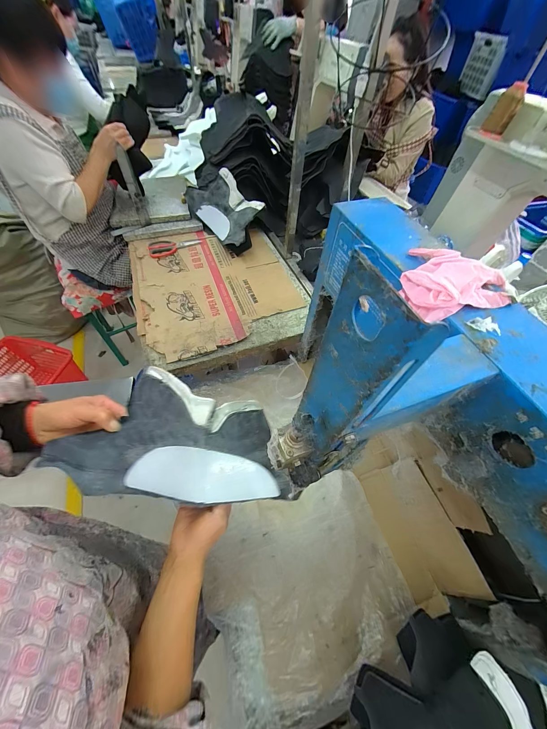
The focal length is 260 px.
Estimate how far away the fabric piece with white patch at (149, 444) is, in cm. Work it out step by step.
Edges: (39, 459), (288, 480)
Actual size ≈ 38.9 cm
Size in pixels = √((288 - 39)² + (480 - 459)²) = 250 px
Depth = focal length × actual size / size in pixels = 260 × 38.9 / 250 = 40.5 cm
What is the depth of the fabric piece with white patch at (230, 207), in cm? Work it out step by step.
Edges: (187, 187), (245, 241)
Actual size ≈ 29.6 cm
Size in pixels = √((245 - 187)² + (241 - 187)²) = 79 px
Depth = focal length × actual size / size in pixels = 260 × 29.6 / 79 = 97.4 cm
